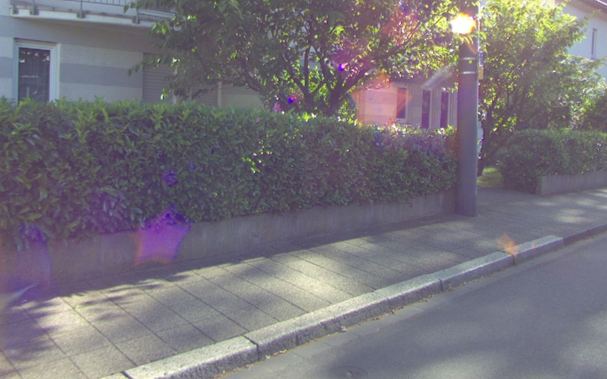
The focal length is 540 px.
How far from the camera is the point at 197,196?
5036 millimetres

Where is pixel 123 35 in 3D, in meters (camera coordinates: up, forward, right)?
(2.53, 8.83, -3.07)

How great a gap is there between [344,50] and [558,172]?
21.1ft

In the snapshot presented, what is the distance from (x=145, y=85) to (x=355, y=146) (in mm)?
4513

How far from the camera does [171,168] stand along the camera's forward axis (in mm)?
4704

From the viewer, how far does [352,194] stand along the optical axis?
6.84 m

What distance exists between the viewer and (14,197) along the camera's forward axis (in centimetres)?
379

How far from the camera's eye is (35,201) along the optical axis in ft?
12.8

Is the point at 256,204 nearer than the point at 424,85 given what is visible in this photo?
Yes

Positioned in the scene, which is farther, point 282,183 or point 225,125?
point 282,183

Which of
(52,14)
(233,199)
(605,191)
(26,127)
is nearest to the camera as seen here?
(26,127)

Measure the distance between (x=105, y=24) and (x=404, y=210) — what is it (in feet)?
17.7

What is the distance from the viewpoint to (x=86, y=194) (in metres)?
4.16

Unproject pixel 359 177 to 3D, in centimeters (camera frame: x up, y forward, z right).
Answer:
(15, 683, 67)

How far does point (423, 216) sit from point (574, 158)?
20.3 ft

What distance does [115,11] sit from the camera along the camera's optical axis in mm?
7969

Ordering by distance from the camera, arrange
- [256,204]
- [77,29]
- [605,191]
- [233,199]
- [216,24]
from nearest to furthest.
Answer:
[233,199], [256,204], [216,24], [77,29], [605,191]

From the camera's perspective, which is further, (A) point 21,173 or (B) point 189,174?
(B) point 189,174

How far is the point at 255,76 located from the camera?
26.0ft

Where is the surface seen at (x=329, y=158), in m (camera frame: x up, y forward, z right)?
(0.36, 6.39, 0.28)

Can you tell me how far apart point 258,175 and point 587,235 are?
17.2 feet

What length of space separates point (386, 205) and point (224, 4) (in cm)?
332

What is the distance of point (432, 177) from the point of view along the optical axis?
8169mm
